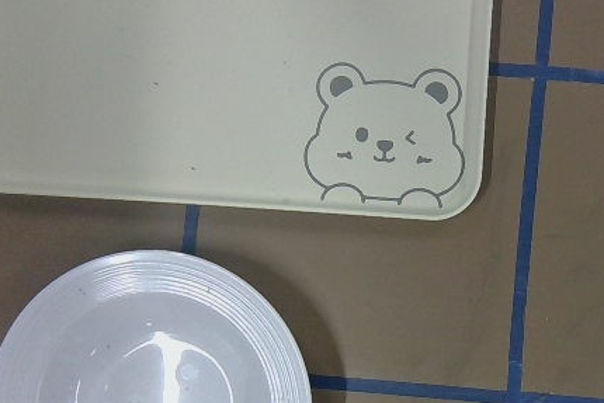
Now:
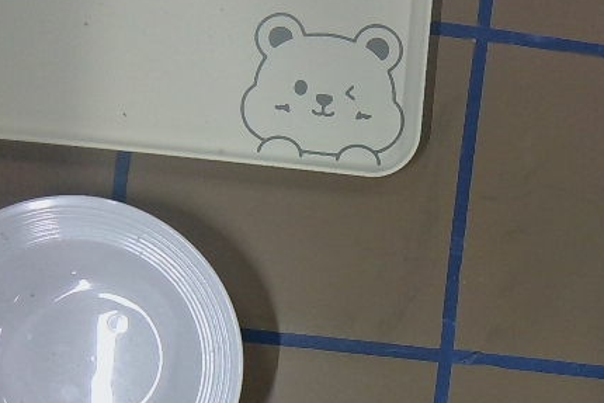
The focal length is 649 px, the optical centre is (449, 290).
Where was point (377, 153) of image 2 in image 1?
[438, 196]
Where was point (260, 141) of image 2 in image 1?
[324, 188]
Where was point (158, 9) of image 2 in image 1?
[223, 65]
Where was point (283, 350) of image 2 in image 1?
[350, 395]
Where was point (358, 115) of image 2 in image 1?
[419, 159]
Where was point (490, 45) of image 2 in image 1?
[549, 83]
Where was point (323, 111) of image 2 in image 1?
[384, 157]
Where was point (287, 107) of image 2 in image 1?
[349, 154]
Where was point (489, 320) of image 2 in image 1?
[556, 361]
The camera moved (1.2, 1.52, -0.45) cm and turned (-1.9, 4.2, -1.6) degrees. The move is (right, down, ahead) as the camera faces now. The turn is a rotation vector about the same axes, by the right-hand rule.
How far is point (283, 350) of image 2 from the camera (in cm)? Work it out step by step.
Same point in image 1: (350, 395)
Lens distortion: small
With the camera's turn undone = (350, 395) rotated by (1.9, -4.2, 1.6) degrees = (299, 371)
Shift in y = 371 − 350 = 21 px
Pixels from centre = 371 − 290 = 81 px
Depth = (focal length × move down − pixels from centre × move ahead) / shift = (649 × 1.52 − 81 × (-0.45)) / 21 = (986.48 − (-36.45)) / 21 = 1022.93 / 21 = 48.7 cm
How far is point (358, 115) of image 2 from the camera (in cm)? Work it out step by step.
Same point in image 1: (419, 159)
Lens distortion: small
With the camera's turn undone = (419, 159) rotated by (1.9, -4.2, 1.6) degrees = (375, 134)
Shift in y = 134 − 115 = 19 px
Pixels from centre = 134 − 290 = -156 px
Depth = (focal length × move down − pixels from centre × move ahead) / shift = (649 × 1.52 − (-156) × (-0.45)) / 19 = (986.48 − 70.2) / 19 = 916.28 / 19 = 48.2 cm
